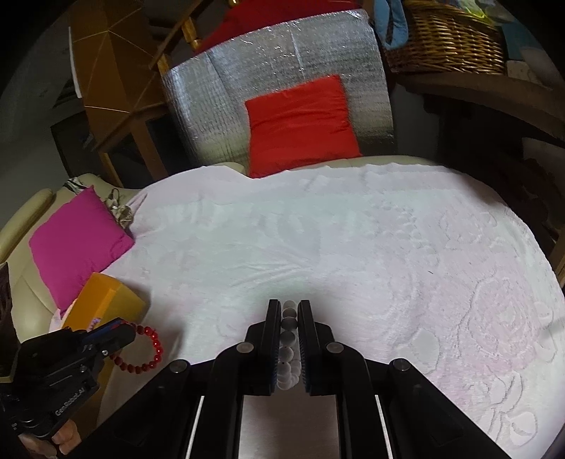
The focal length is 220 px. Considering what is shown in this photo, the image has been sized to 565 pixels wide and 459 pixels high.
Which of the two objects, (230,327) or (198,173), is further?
(198,173)

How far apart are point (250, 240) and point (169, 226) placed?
14.04 inches

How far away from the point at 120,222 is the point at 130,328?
670 millimetres

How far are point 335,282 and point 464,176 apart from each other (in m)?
0.422

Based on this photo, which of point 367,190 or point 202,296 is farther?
point 367,190

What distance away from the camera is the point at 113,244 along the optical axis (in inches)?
21.22

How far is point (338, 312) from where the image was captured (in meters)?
0.224

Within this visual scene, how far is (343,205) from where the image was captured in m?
0.377

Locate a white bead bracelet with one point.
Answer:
[290,328]

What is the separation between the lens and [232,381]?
0.060 m

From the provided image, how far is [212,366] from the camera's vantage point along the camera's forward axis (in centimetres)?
7.3

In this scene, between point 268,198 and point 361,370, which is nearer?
point 361,370

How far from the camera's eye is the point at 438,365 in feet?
0.476

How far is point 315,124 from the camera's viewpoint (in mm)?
676

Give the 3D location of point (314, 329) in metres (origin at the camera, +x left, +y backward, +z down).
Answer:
(-0.013, -0.094, 0.037)

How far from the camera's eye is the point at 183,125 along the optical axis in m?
0.896

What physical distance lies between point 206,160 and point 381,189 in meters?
0.952

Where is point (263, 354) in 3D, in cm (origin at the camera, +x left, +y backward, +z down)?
(0.9, -7.9, 4.2)
